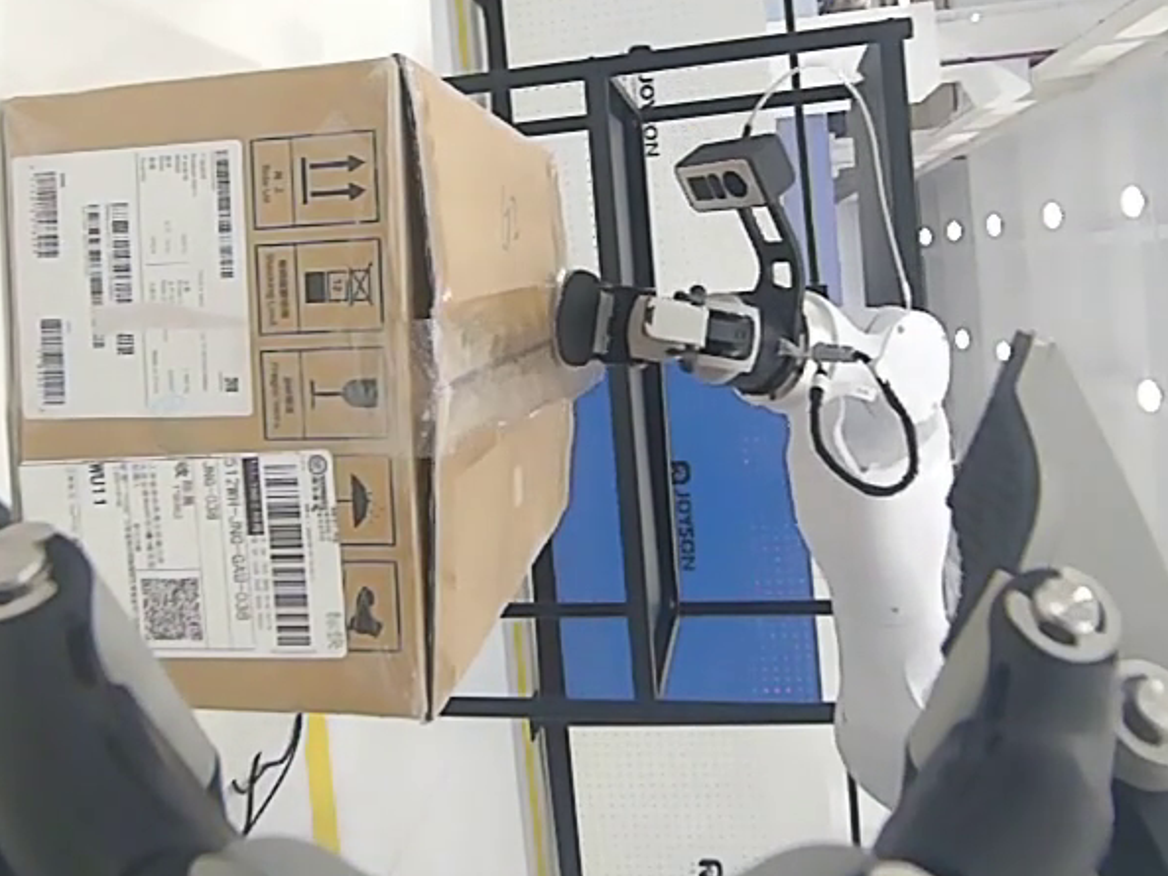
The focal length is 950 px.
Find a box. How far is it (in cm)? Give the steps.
Pixel: (288, 384)
Endpoints: (289, 71), (314, 709)
Size in the image = sqrt((314 - 289)^2 + (709 - 71)^2) = 638 px
Actual size ≈ 23.0 cm
Depth = focal length * actual size / size in the image = 950 * 23.0 / 638 = 34.2 cm
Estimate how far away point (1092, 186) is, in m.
5.325
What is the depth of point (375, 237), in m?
0.331
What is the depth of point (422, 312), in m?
0.336
